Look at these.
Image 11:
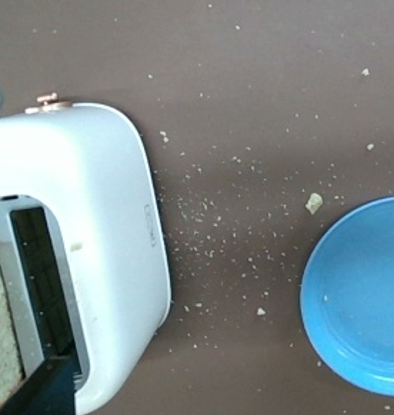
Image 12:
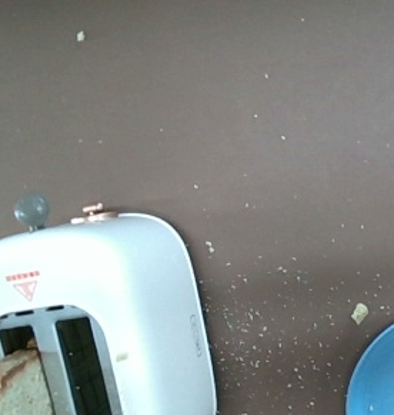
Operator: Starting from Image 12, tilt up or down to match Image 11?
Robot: down
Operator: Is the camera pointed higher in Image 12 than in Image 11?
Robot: yes
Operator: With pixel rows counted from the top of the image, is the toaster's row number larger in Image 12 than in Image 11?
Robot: yes
